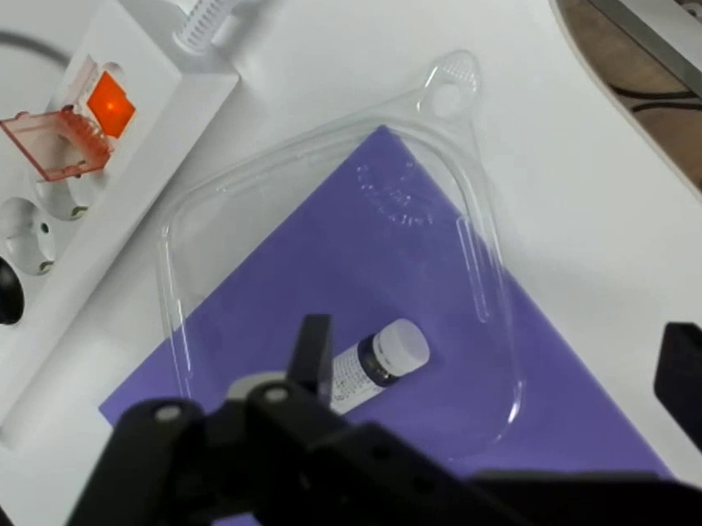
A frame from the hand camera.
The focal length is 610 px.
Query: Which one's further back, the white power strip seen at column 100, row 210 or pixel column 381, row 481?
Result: white power strip seen at column 100, row 210
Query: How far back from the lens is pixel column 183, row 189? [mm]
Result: 311
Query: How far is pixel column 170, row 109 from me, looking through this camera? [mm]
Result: 257
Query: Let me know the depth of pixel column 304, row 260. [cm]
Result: 28.9
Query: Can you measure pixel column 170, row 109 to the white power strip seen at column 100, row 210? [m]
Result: 0.064
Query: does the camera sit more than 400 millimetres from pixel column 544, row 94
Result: no
